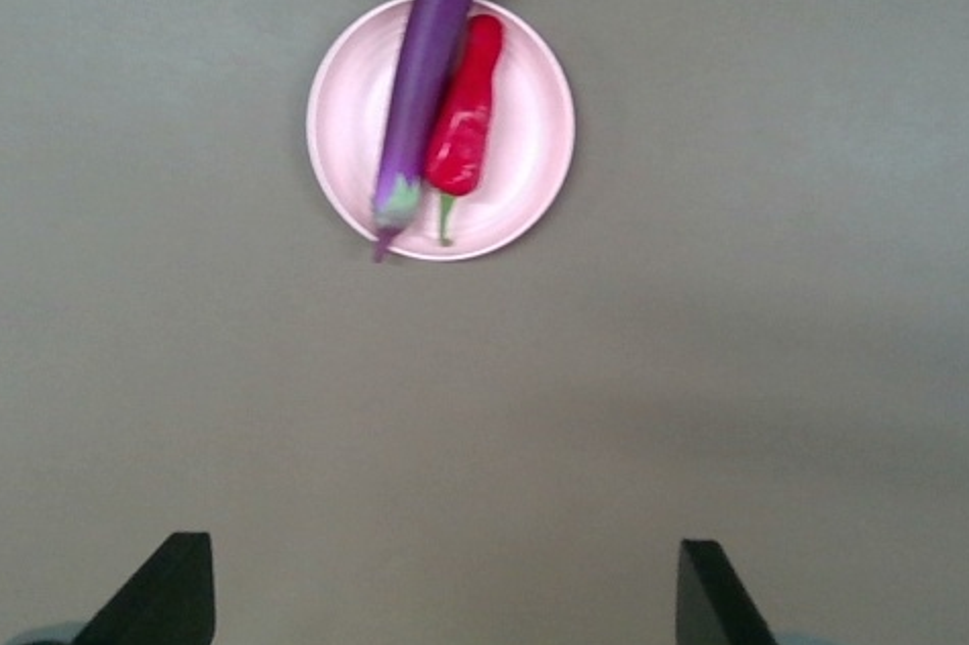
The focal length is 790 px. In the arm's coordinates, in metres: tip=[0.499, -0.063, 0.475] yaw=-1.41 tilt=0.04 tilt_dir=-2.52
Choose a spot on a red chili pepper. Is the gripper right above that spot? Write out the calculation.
Red chili pepper: pixel (455, 156)
Spot straight below the gripper: (473, 289)
Gap right in the image ≈ -0.009 m
Gap up in the image ≈ 0.104 m
Image right, in the arm's axes = (cos(yaw), sin(yaw)) = (cos(-1.41), sin(-1.41)) = (0.160, -0.987)
Image up, in the arm's axes = (-sin(yaw), cos(yaw)) = (0.987, 0.160)
Move = gap right × image right + gap up × image up = -0.009 × (0.160, -0.987) + 0.104 × (0.987, 0.160) = (0.101, 0.026) m
New position = tip + move = (0.499, -0.063) + (0.101, 0.026) = (0.600, -0.037) m
Distance to move = √(0.101² + 0.026²) = 0.104 m
Lined up (within 0.02 m)? 0.104 ≥ 0.02, so no
